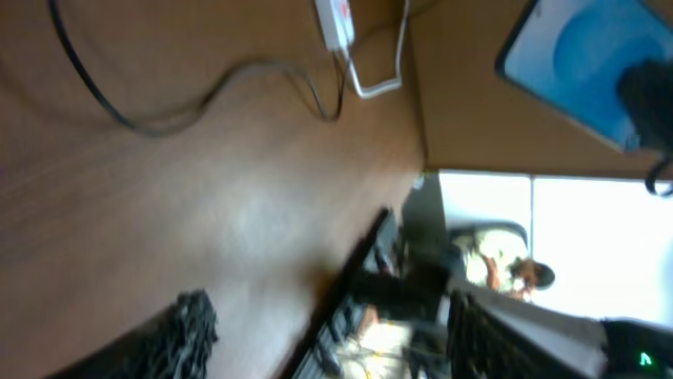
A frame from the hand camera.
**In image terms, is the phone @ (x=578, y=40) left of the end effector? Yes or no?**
no

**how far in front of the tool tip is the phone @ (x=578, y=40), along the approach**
approx. 6.4 in

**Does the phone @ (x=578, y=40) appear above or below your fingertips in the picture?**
above

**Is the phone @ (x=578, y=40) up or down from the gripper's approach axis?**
up

